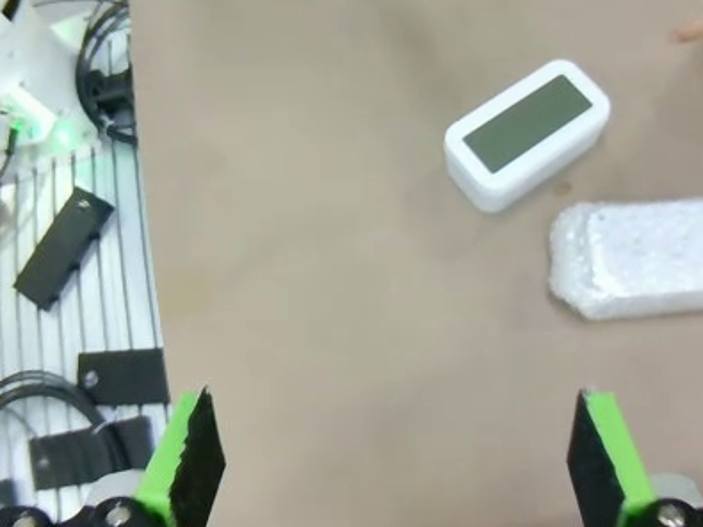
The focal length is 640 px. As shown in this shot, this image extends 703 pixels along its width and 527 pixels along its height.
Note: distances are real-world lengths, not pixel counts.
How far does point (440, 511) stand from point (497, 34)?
1.401 feet

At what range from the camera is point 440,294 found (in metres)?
0.504

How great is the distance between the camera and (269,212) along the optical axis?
1.803 feet

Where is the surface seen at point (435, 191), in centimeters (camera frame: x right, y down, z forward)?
(7.0, -6.0, 53.4)

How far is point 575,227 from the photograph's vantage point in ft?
1.499

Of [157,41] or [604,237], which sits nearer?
[604,237]

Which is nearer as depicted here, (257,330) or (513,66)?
(257,330)

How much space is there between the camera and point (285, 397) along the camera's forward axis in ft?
1.621

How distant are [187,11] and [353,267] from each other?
13.79 inches

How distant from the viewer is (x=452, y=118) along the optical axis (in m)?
0.555

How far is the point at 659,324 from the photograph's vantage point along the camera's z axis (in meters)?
0.468

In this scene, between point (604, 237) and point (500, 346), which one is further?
point (500, 346)

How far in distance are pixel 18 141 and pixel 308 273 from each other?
19.77 inches

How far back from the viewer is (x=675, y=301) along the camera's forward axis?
0.438 metres

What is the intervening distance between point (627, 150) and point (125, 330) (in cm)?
54.8

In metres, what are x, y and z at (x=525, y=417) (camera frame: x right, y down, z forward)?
(0.129, 0.116, 0.462)

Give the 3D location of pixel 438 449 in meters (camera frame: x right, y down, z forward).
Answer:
(0.064, 0.138, 0.464)

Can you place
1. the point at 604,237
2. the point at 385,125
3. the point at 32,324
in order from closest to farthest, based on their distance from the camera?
the point at 604,237 → the point at 385,125 → the point at 32,324

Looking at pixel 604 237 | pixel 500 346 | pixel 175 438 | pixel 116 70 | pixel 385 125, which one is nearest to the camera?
pixel 175 438

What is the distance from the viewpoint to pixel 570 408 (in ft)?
1.505

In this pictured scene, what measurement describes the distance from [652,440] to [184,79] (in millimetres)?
536

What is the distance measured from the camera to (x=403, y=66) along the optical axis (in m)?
0.580

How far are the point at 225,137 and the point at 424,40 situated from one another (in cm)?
21.1
